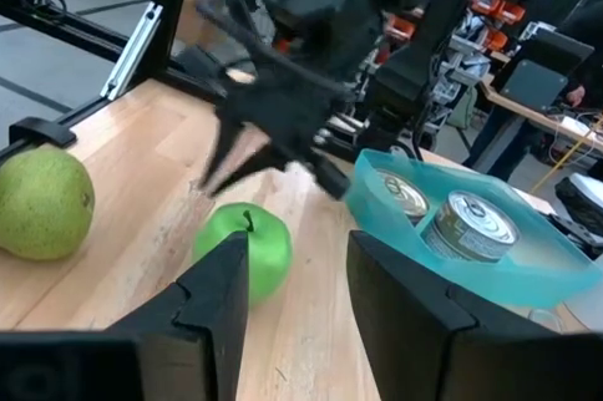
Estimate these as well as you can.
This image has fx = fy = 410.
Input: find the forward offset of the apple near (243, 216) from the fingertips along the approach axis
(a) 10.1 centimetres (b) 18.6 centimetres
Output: b
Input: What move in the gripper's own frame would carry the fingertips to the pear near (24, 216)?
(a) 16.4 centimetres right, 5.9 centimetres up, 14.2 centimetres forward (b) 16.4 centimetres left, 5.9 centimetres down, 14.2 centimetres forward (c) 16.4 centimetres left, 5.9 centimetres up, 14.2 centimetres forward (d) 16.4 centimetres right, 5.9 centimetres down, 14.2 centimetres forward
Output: b
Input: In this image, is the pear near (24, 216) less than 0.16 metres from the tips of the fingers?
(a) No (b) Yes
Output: a
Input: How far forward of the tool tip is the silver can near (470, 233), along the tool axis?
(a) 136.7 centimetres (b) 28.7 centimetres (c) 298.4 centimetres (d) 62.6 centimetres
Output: b
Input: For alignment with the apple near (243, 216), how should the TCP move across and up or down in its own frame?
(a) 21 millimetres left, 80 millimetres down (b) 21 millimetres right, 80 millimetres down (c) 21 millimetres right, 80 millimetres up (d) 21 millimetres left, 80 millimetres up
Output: a
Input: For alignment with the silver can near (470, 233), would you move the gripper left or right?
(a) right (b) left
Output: a
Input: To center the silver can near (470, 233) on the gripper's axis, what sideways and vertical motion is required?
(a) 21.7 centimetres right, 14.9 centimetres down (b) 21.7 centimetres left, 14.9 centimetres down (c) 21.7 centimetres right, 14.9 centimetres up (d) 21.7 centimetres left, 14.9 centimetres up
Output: a
